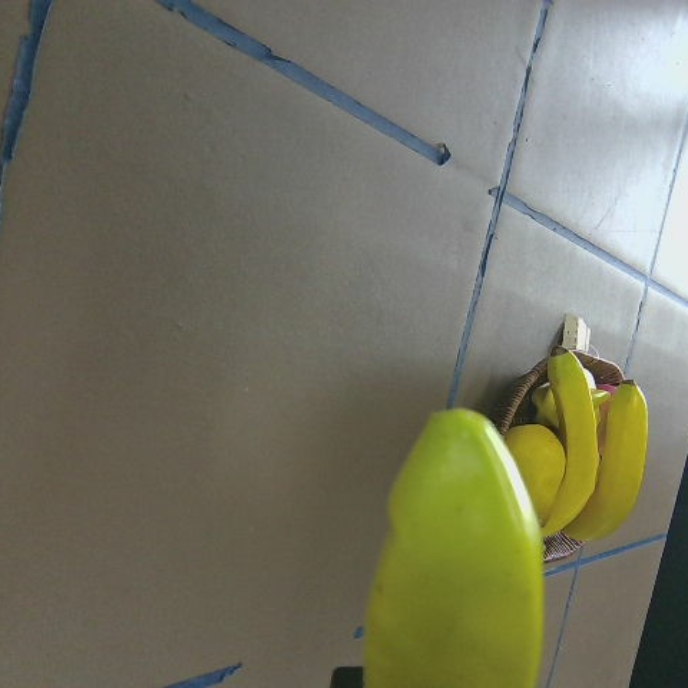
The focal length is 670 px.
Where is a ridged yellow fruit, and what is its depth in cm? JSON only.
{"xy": [612, 500], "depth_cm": 64.6}
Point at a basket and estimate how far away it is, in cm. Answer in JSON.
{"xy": [515, 409], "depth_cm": 60.2}
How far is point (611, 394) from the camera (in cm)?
70.4
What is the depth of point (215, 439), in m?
0.411
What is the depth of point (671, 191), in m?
0.902
